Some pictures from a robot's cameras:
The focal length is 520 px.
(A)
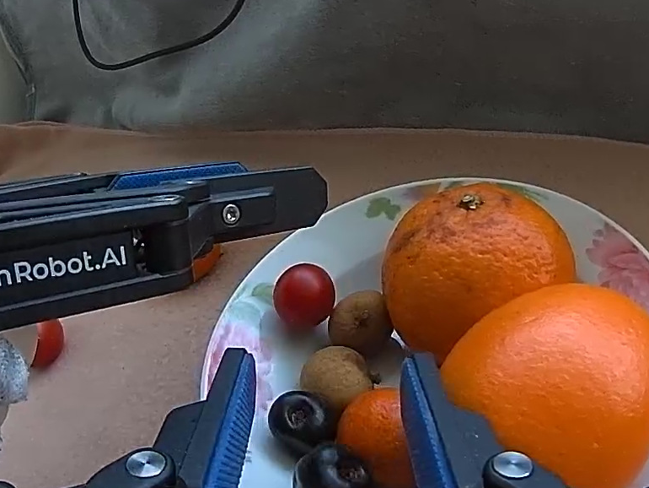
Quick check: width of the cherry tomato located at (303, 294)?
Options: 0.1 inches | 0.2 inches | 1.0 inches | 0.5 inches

1.0 inches

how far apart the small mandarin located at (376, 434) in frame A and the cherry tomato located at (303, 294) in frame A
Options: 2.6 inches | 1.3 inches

2.6 inches

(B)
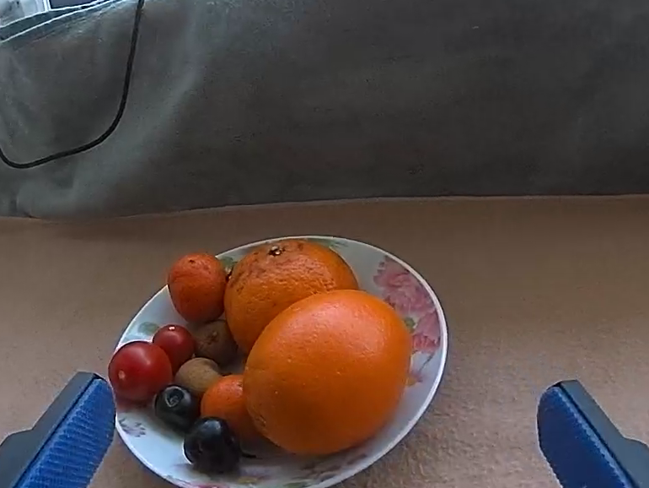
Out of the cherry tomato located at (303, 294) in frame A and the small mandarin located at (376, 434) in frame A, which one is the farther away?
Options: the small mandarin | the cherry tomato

the cherry tomato

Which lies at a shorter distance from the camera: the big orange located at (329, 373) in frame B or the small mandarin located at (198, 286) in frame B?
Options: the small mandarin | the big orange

the big orange

